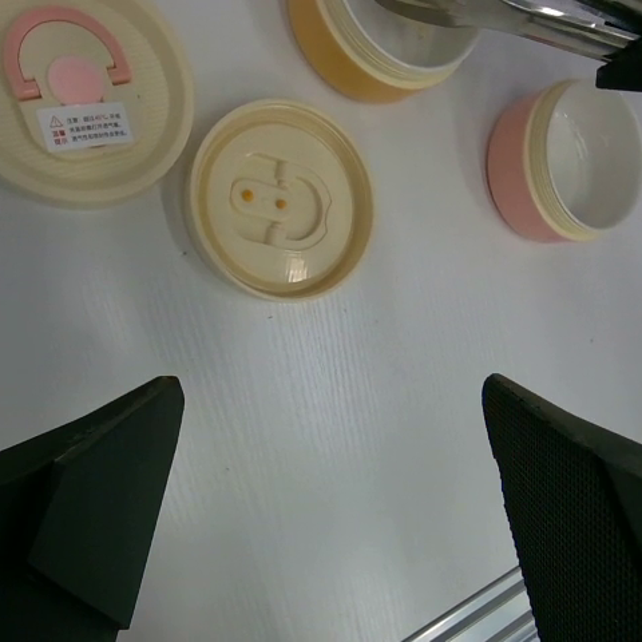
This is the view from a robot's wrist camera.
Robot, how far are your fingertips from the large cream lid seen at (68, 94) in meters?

0.201

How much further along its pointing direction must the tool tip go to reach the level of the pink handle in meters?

0.153

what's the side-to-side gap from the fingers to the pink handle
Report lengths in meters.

0.140 to the left

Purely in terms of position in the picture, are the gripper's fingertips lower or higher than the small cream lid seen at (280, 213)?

lower

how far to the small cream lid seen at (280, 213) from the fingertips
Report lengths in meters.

0.184

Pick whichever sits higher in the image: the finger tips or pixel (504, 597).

the finger tips

